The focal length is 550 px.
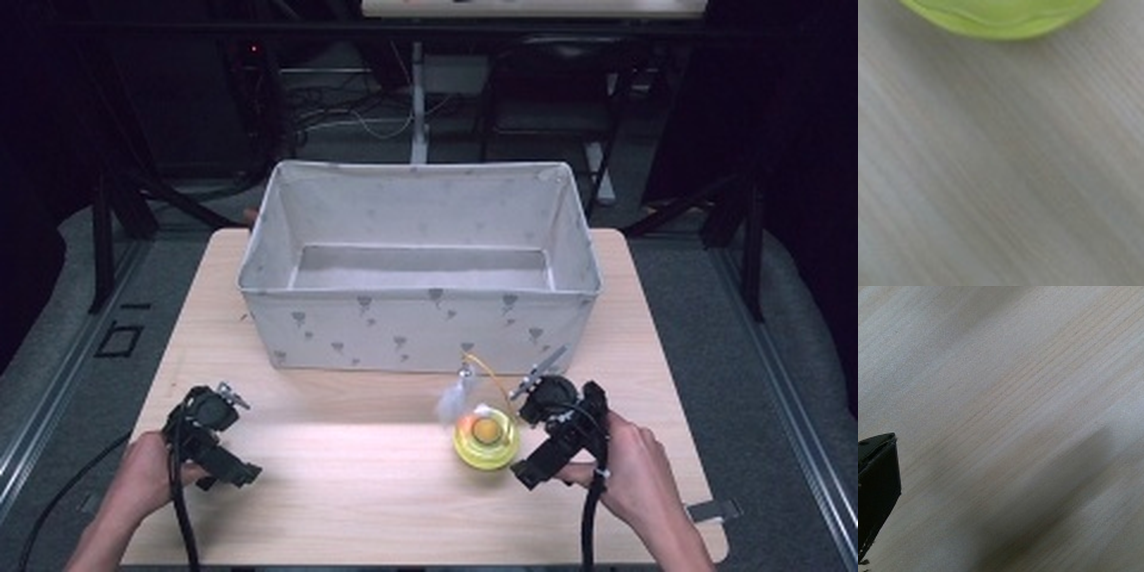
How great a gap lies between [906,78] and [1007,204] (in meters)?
0.059

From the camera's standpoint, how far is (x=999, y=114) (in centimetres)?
19.9

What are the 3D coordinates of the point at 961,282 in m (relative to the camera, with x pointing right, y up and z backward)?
(-0.014, -0.050, -0.206)

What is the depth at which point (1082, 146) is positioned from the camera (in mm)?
201

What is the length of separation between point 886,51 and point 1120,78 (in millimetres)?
85

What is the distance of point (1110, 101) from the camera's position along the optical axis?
0.199 meters

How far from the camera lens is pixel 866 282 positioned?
0.205 meters

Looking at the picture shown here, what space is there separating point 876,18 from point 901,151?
49 mm

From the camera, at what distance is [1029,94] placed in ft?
0.650

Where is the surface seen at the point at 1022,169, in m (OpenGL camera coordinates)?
(0.008, -0.009, -0.202)

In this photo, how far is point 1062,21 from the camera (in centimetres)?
15.1

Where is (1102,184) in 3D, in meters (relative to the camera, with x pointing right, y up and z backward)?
(0.037, -0.015, -0.203)

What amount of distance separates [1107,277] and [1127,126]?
5.6 centimetres

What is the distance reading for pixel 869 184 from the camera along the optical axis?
0.201 meters

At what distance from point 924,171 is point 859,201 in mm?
26

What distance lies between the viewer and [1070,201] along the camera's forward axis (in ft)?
0.668

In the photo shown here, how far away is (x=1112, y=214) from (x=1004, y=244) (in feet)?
0.135

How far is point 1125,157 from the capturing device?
0.202 metres
